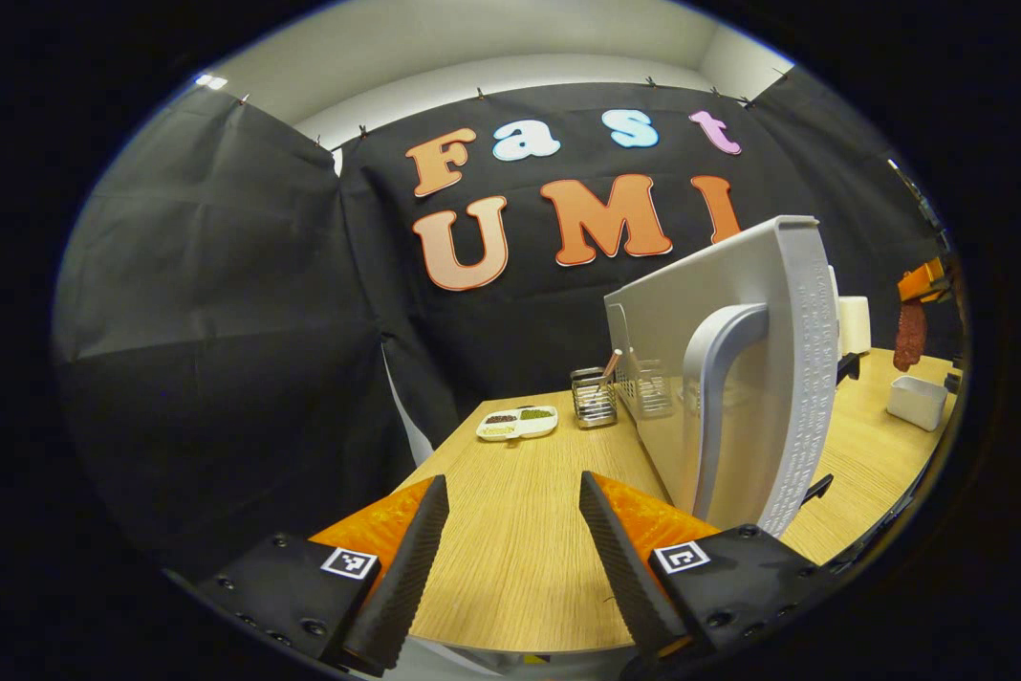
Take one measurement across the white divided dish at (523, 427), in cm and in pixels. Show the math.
Actual span ≈ 17.4 cm
Edges: (477, 428), (557, 419)
Apparent span = √((557 - 477)² + (428 - 419)²) = 81 px
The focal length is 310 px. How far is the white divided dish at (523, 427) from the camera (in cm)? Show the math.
Distance = focal length · actual span / apparent span = 310 · 17.4 / 81 = 66.6 cm
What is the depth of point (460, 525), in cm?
29.4
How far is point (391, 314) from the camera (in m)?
1.09
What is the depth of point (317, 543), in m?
0.07
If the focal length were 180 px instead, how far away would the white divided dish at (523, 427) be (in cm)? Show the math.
Distance = focal length · actual span / apparent span = 180 · 17.4 / 81 = 38.7 cm
